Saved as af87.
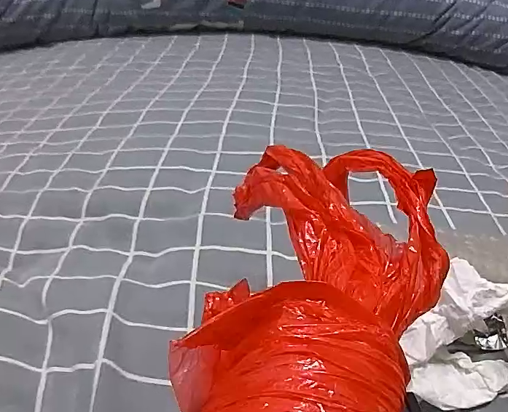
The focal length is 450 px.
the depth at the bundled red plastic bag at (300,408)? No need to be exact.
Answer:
The range from the camera to the bundled red plastic bag at (300,408) is 8 cm.
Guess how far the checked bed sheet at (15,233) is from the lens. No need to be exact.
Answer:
The checked bed sheet at (15,233) is at a depth of 32 cm.
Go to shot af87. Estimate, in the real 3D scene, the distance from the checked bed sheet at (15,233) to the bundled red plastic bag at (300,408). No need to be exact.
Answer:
Taking depth into account, the checked bed sheet at (15,233) and the bundled red plastic bag at (300,408) are 31 cm apart.
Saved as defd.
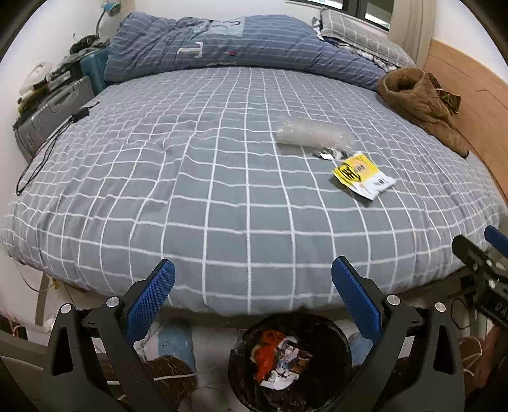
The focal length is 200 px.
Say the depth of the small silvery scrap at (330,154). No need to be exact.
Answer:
The camera depth at the small silvery scrap at (330,154) is 31 cm.
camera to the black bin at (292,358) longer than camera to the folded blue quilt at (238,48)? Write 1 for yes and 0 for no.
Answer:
0
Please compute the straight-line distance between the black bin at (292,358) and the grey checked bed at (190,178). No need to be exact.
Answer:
Measured in 3D, the distance from the black bin at (292,358) to the grey checked bed at (190,178) is 53 cm.
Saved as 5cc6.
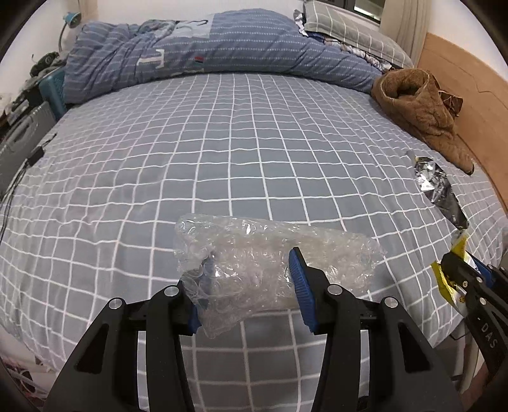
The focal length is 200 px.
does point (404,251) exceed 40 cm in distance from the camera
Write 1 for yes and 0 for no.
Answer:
0
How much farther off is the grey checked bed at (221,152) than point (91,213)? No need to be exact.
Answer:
The additional distance from the camera to the grey checked bed at (221,152), beyond point (91,213), is 9 cm.
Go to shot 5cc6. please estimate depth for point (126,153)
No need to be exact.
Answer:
The estimated depth of point (126,153) from the camera is 31 cm.
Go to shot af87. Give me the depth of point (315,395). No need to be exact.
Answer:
The distance from the camera to point (315,395) is 8 cm.
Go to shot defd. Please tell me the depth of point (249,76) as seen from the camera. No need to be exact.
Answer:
Along the camera's viewing axis, point (249,76) is 65 cm out.
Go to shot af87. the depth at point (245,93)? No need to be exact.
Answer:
From the lens, point (245,93) is about 58 cm away.
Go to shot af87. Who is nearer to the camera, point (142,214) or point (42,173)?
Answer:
Checking point (142,214) against point (42,173), the one with less depth is point (142,214).
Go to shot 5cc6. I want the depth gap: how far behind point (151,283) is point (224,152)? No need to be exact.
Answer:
How much farther point (224,152) is than point (151,283) from the camera: 14 cm.
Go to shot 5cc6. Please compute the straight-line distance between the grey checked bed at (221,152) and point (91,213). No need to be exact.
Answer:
A string stretched from the grey checked bed at (221,152) to point (91,213) would measure 24 cm.
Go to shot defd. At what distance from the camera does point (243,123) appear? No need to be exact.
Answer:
Relative to the camera, point (243,123) sits at a depth of 36 cm.
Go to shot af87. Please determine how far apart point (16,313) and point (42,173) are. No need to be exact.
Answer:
Measured point to point, point (16,313) and point (42,173) are 18 cm apart.
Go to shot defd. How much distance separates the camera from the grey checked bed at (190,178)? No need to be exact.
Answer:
The distance from the camera to the grey checked bed at (190,178) comes out to 25 cm.
